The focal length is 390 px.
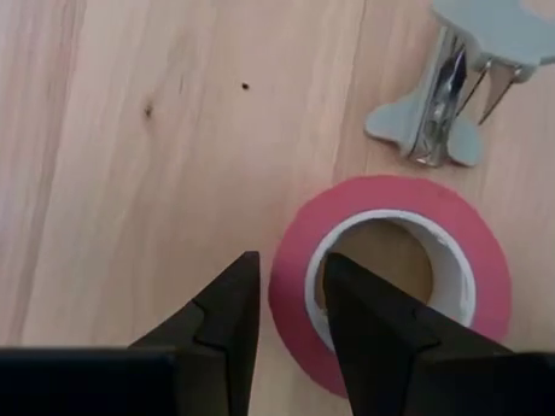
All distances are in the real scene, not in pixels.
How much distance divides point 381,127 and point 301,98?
0.027 meters

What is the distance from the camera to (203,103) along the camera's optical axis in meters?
0.128

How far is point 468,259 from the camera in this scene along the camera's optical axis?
4.34 inches

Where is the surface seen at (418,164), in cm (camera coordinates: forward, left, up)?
(12.6, -4.4, 1.4)

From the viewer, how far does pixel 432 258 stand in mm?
121

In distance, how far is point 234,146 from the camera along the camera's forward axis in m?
0.127

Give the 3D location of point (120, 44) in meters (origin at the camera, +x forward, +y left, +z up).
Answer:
(0.129, 0.053, 0.056)

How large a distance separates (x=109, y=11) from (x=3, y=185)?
70 mm

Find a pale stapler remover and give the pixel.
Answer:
[480,71]

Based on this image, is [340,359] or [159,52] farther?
[159,52]

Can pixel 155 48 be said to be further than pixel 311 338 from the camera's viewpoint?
Yes

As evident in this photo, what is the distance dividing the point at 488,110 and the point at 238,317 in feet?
0.342

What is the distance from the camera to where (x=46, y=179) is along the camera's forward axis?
129 millimetres

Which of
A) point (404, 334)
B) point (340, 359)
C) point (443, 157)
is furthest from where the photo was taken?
point (443, 157)

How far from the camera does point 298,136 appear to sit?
0.127 m

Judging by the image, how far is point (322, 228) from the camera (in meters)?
0.111

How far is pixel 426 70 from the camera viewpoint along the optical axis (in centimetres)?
12.4

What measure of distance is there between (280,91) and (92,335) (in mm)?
102
